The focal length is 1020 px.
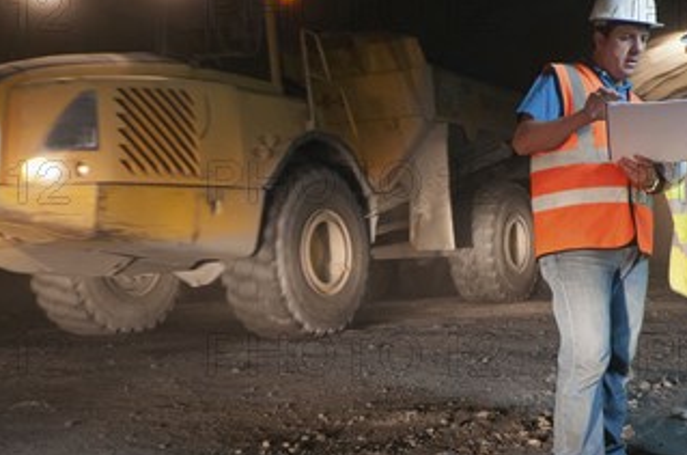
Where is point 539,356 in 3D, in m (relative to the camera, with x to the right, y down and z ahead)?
(1.13, 0.75, 5.82)

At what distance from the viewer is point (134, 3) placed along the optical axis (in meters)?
6.58

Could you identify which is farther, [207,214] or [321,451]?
[207,214]

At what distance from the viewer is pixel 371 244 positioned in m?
7.86

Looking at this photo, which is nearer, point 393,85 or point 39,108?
point 39,108

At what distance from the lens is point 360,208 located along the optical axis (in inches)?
301

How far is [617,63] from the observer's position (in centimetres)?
324

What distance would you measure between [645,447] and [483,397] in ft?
3.51

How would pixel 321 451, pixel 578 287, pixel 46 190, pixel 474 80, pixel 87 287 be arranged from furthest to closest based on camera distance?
pixel 474 80 > pixel 87 287 > pixel 46 190 > pixel 321 451 > pixel 578 287

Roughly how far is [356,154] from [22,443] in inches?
158

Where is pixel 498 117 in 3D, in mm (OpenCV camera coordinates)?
(1483, -1050, 9665)

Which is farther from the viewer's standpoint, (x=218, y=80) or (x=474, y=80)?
(x=474, y=80)

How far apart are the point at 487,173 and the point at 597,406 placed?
6.62 m

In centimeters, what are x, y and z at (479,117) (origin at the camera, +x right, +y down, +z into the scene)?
(123, -99, 913)

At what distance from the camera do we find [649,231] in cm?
314

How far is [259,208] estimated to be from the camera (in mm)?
6531

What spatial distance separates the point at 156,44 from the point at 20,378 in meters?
2.20

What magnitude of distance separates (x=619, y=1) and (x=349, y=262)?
4.41 metres

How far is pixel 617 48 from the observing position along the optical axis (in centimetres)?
321

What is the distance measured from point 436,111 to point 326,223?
5.17 ft

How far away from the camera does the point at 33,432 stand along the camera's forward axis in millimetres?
4478

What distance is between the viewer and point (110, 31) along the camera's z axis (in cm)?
656

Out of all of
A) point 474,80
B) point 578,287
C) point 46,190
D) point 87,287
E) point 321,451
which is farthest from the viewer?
point 474,80
